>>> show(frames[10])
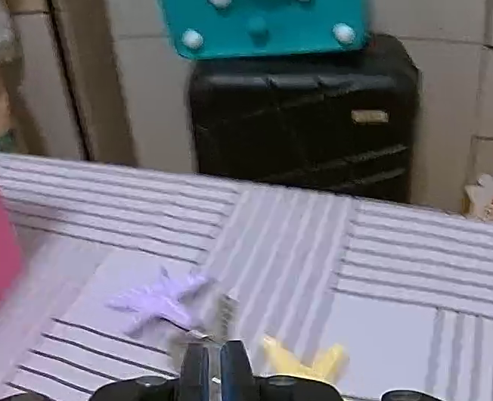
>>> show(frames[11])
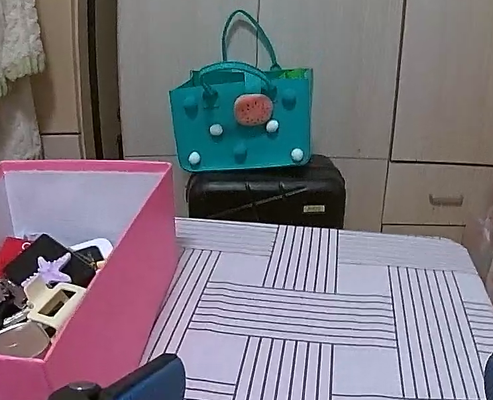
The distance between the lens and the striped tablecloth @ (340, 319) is four hundred twenty-seven millimetres.
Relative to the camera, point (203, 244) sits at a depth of five hundred fifty-six millimetres.
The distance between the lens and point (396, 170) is one thousand two hundred eighty-four millimetres.
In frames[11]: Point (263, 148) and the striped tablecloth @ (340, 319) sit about seven hundred eight millimetres from each other.
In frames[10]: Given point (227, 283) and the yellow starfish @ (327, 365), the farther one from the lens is point (227, 283).
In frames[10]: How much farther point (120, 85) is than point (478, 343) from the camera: nine hundred thirty-two millimetres.
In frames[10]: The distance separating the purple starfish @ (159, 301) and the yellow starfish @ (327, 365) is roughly eighty-nine millimetres.
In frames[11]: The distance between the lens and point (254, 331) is four hundred fifteen millimetres.
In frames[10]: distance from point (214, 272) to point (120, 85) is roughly nine hundred sixty millimetres
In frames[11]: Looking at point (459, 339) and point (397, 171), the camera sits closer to point (459, 339).
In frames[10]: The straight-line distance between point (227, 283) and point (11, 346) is one hundred fourteen millimetres.
